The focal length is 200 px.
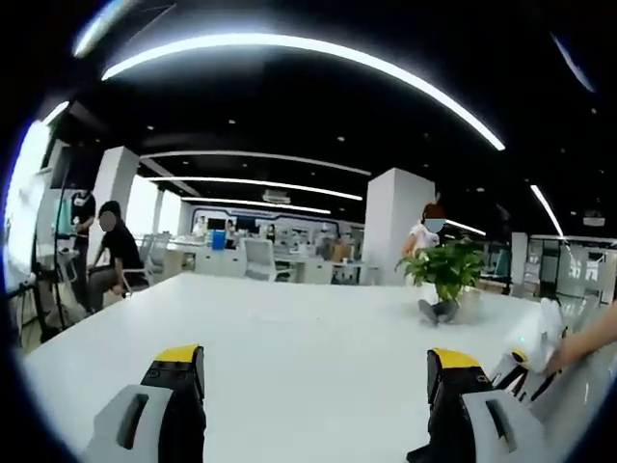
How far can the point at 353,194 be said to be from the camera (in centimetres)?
474.5

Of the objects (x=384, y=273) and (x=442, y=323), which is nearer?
(x=442, y=323)

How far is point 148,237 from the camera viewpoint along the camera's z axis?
5.325 feet

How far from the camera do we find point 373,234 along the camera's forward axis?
359.7 cm

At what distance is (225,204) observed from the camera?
15.467 ft

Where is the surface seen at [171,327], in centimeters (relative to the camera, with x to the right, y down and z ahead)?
(-37.4, 19.9, 38.8)

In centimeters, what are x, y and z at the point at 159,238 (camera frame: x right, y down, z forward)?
(-210.9, -13.3, 208.8)

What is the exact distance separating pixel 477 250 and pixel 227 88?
2.572 m

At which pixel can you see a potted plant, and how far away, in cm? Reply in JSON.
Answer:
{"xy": [445, 275], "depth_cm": 67.6}

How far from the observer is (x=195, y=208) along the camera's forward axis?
4582 mm

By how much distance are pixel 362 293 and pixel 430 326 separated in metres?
0.506

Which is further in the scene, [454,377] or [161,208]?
[161,208]

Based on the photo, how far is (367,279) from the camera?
335.8 centimetres

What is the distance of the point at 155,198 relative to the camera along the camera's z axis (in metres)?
3.762

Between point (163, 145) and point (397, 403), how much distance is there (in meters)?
4.093

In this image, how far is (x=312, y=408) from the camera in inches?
9.28

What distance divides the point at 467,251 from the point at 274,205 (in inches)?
180.51

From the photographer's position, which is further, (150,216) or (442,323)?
(150,216)
